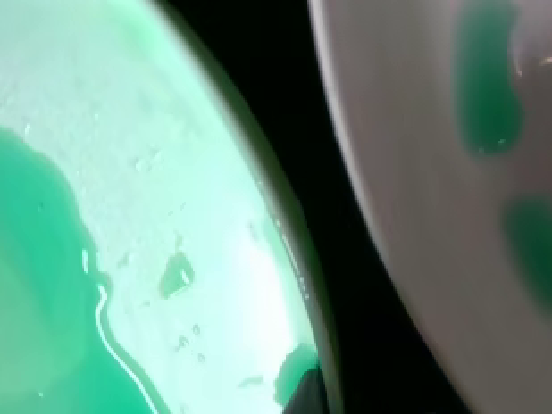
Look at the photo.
Operator: If I'm looking through this camera, how far away is pixel (136, 229)? In inches, please.
Robot: 4.4 inches.
Operator: What's the spatial distance between pixel (138, 184) and pixel (49, 163)? In inches, please.
Robot: 0.8 inches.
Operator: What's the z-distance of pixel (49, 163) from the camera? In inches, please.
Robot: 4.6 inches.
Operator: the depth at pixel (22, 332)? In inches, please.
Robot: 5.1 inches.
Operator: Along the viewing direction, how far away is pixel (31, 9)? In inches, please.
Robot: 4.3 inches.
